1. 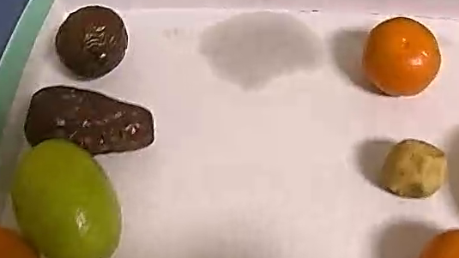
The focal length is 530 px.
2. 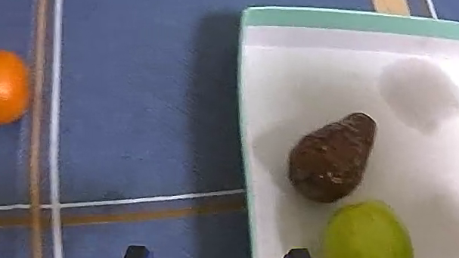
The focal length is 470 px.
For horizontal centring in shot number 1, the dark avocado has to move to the right.
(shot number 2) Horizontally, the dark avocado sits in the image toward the right.
